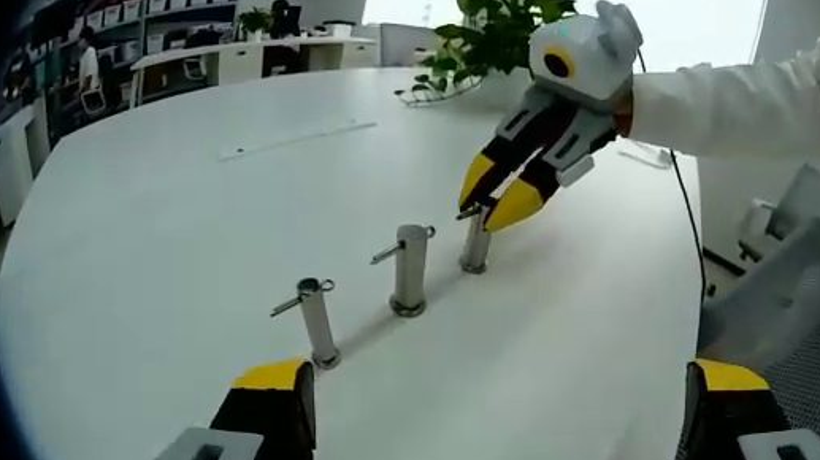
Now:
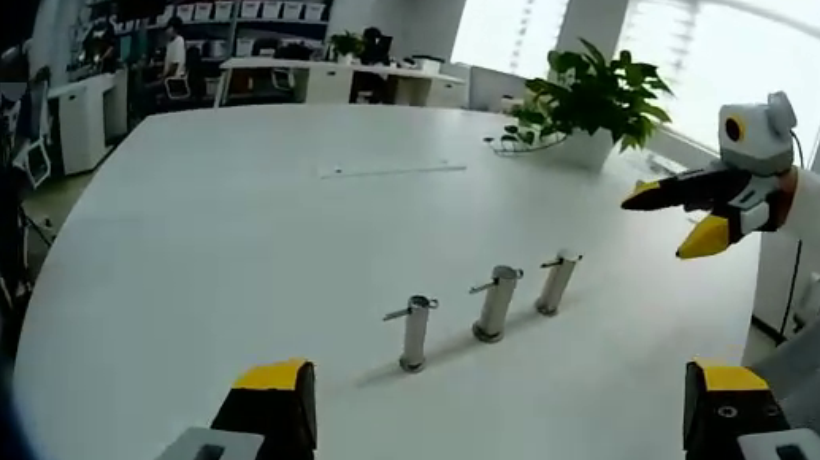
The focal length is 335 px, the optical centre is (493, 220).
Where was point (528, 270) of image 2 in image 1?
[441, 225]
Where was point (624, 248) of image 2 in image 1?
hidden
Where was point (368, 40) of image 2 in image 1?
[277, 13]
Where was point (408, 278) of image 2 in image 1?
[314, 255]
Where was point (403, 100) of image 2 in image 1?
[316, 68]
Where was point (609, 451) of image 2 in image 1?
[570, 424]
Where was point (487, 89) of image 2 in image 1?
[399, 44]
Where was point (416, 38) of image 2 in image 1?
[326, 4]
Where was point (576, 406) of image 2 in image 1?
[522, 377]
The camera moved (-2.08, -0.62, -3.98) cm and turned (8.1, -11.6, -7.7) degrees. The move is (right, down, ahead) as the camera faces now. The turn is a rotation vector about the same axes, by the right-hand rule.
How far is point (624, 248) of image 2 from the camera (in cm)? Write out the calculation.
In image 1: hidden, so can't triangulate
Depth: about 50.1 cm
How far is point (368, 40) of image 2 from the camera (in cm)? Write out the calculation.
In image 1: (277, 13)
Lens distortion: too large to triangulate
Depth: about 309.5 cm
